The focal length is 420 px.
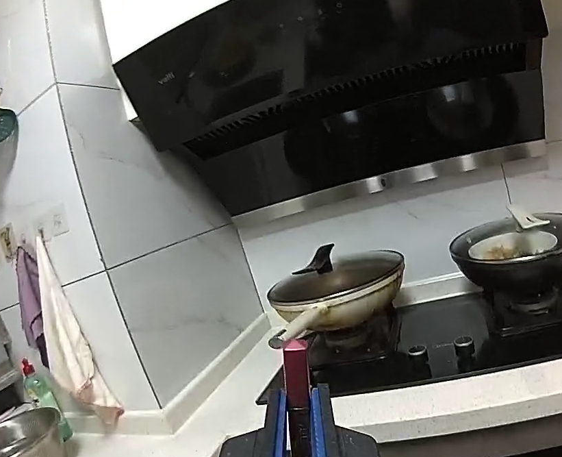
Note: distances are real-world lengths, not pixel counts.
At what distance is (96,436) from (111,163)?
62.3 centimetres

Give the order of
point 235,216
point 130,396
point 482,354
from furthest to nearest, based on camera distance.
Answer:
point 235,216
point 130,396
point 482,354

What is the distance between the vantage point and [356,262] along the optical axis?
940mm

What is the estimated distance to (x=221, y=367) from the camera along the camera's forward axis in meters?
0.996

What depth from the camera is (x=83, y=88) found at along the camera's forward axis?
0.814m

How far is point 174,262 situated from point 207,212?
237 mm

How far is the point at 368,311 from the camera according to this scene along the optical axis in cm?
84.9

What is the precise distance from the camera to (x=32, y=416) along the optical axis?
0.788 m

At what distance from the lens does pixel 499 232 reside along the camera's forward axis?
2.934ft

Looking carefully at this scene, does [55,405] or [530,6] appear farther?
[55,405]

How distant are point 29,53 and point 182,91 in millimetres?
369

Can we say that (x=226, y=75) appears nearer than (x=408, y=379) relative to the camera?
No

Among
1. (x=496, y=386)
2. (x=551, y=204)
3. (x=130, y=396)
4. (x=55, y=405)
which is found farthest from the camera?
(x=551, y=204)

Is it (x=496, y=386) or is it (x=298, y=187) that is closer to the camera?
(x=496, y=386)

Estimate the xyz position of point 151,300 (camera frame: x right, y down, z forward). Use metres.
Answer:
(-0.276, 0.146, 0.863)

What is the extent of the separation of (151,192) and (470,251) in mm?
734

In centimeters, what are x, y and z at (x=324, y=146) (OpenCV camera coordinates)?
(10.7, -20.5, 104.2)

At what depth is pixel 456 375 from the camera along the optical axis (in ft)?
2.210

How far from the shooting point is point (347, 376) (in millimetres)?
808

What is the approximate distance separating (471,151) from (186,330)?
81.6 cm

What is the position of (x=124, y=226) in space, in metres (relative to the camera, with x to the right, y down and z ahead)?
(-0.326, -0.012, 0.845)

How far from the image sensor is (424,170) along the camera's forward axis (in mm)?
1035

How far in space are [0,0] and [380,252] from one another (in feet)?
3.813
